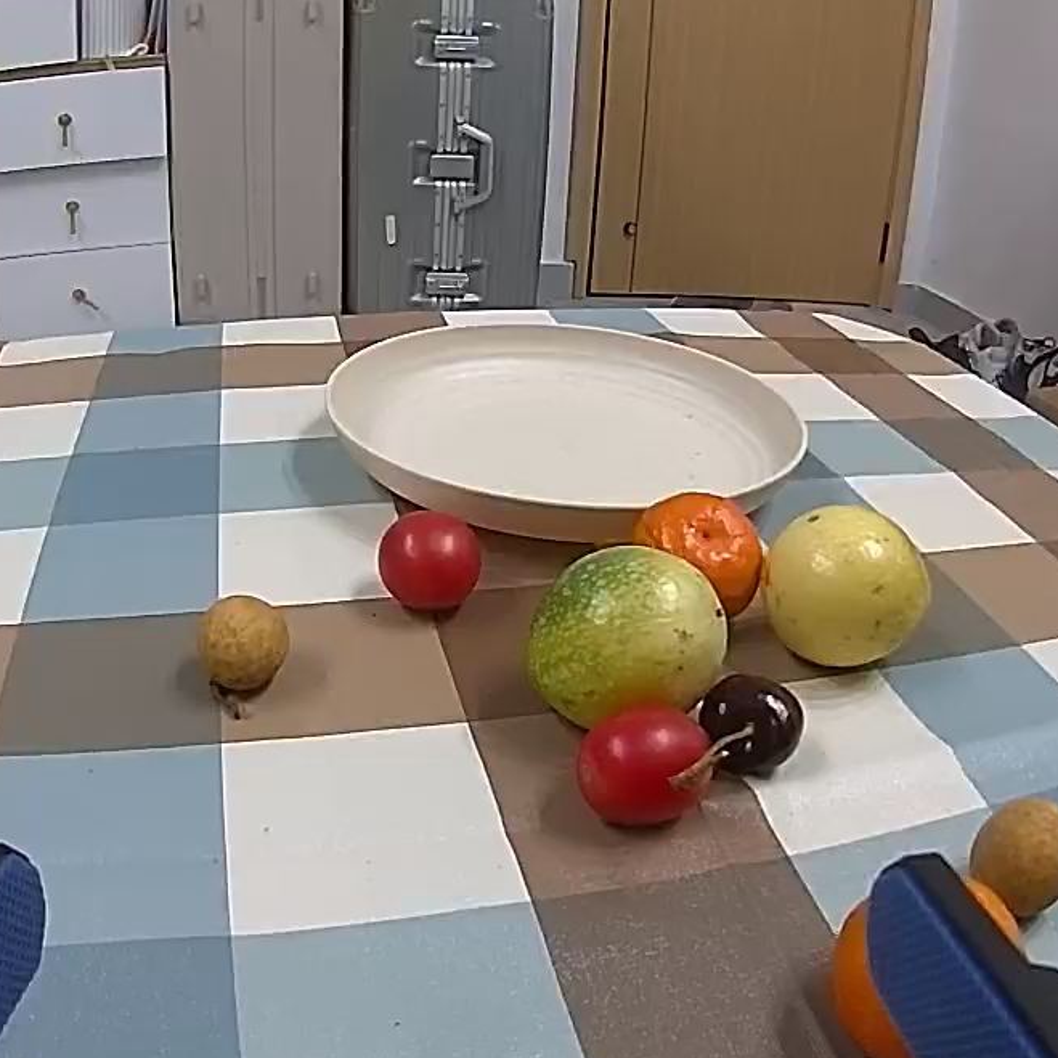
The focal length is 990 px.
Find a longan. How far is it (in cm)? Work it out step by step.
Position in the image: (243, 646)
Edge pixels: (244, 596), (244, 694)
Size in pixels = 694 - 596 = 98 px
Physical size ≈ 2.6 cm
Distance from the camera = focal length · physical size / size in pixels = 990 · 2.6 / 98 = 26.3 cm
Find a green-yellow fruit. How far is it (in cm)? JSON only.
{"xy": [628, 633], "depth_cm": 23.2}
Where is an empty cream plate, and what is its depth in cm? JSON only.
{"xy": [564, 429], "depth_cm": 42.6}
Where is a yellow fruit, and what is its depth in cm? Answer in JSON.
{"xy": [845, 585], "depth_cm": 26.0}
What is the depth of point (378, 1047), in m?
0.175
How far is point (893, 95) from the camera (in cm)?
213.7
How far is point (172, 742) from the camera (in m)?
0.250
